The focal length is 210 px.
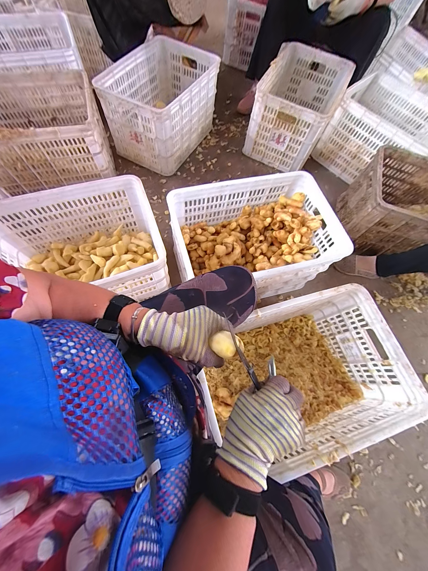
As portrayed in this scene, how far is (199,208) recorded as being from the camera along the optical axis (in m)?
0.78

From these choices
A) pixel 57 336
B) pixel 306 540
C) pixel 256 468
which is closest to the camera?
pixel 57 336

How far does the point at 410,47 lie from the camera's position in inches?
53.54

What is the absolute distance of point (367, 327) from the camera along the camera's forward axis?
61.4 centimetres

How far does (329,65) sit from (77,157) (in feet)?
4.41

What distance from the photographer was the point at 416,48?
1.34 meters

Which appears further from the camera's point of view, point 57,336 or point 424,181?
point 424,181

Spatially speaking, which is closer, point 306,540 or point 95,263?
point 306,540

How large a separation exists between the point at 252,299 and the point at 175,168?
3.104 ft

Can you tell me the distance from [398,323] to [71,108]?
1.74 meters

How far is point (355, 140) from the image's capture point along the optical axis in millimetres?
1090

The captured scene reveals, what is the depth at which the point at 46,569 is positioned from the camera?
107 millimetres

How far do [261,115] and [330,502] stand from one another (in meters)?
1.53

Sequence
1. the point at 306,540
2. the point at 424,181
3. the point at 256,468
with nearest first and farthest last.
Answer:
1. the point at 256,468
2. the point at 306,540
3. the point at 424,181

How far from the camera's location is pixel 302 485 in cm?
46.6

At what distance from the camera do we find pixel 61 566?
110 millimetres

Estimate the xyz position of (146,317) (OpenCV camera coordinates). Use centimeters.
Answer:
(-9.6, 4.7, 28.0)

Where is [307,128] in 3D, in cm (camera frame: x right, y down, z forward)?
(41.2, -69.4, 99.6)

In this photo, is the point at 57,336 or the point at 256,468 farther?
the point at 256,468

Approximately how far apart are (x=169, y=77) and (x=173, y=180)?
0.59 m

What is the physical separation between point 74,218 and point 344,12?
147.0 centimetres

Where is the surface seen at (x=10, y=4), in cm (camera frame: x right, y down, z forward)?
(-95.1, -129.4, 98.3)

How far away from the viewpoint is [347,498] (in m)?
0.63
